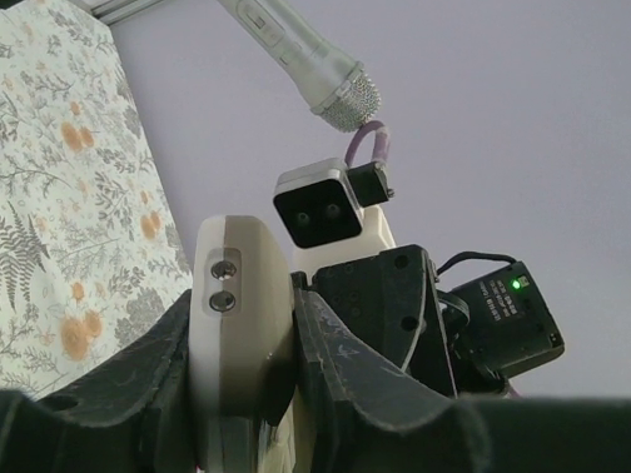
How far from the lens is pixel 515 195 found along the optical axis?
84.5 cm

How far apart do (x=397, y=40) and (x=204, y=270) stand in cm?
82.0

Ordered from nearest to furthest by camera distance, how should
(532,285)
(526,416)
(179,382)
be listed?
(526,416) < (179,382) < (532,285)

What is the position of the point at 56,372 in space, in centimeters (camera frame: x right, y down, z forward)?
(-24.0, 12.6, 47.7)

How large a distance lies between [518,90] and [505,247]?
0.773ft

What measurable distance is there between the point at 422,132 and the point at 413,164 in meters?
0.052

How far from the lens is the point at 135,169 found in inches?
31.40

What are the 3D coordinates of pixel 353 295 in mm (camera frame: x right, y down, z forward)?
(18, 29, 271)

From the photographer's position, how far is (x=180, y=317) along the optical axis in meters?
0.116

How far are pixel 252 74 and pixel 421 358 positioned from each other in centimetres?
72.4

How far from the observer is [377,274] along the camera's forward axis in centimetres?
27.0

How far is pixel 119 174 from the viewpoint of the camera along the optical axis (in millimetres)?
742

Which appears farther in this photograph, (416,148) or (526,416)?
(416,148)

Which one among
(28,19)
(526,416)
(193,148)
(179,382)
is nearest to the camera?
(526,416)

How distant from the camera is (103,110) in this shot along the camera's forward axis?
754 millimetres

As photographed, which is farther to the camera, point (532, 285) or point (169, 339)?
point (532, 285)

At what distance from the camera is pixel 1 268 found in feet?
1.472

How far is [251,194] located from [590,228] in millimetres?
520

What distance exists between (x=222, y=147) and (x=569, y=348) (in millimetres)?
628

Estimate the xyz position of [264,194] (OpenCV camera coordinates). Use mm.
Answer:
(-87, -70, 896)

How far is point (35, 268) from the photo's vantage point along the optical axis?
495mm

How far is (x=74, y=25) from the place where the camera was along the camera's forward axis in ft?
2.476

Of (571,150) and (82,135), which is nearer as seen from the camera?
(82,135)
